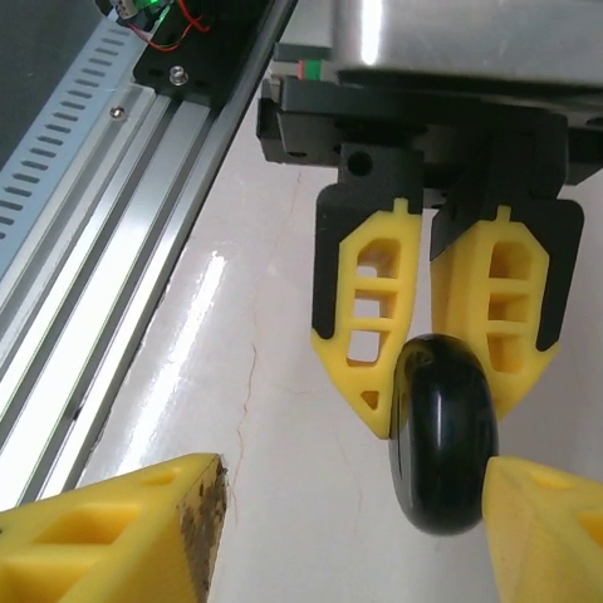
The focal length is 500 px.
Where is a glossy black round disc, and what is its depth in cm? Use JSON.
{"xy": [445, 432], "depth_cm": 10.6}
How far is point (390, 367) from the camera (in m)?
0.125
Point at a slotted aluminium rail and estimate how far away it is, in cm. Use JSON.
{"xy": [62, 264], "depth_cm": 29.9}
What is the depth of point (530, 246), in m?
0.122
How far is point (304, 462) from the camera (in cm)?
26.4
